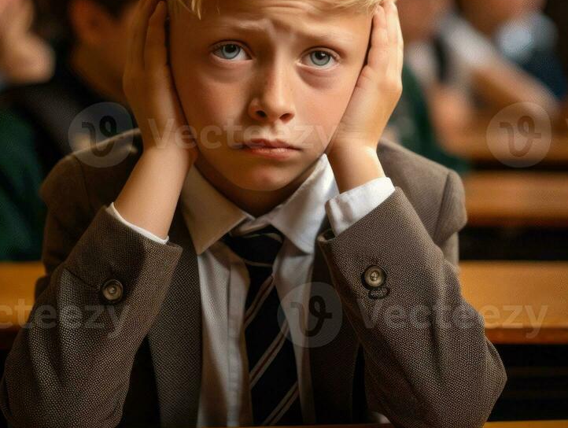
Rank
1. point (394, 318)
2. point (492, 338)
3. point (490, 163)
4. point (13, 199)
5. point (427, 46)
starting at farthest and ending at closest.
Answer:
point (427, 46) > point (490, 163) > point (13, 199) > point (492, 338) > point (394, 318)

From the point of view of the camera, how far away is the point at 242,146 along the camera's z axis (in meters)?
1.21

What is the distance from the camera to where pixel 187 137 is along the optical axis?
4.15 ft

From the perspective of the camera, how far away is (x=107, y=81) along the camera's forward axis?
2208 mm

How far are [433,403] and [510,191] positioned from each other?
1.95m

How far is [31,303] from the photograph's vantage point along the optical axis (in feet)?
5.06

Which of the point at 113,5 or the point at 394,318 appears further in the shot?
the point at 113,5

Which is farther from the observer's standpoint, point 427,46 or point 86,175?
point 427,46

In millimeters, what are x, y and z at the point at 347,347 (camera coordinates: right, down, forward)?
(71, 150, 1305)

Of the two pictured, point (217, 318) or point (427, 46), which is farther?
point (427, 46)

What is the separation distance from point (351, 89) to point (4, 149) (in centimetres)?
108

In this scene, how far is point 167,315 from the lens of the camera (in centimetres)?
128

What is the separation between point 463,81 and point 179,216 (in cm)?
388

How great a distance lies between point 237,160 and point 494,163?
2709 millimetres

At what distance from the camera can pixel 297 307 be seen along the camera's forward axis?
4.29 ft

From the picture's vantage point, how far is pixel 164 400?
130cm

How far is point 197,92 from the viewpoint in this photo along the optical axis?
121 cm

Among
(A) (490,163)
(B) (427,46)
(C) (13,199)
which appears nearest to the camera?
(C) (13,199)

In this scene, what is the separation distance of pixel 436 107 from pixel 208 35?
3377mm

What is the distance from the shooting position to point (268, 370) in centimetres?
132

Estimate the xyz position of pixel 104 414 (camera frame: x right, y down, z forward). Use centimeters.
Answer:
(-18, 20, 116)

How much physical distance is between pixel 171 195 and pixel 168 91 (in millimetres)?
116

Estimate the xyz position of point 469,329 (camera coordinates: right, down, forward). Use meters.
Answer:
(0.19, 0.12, 1.18)
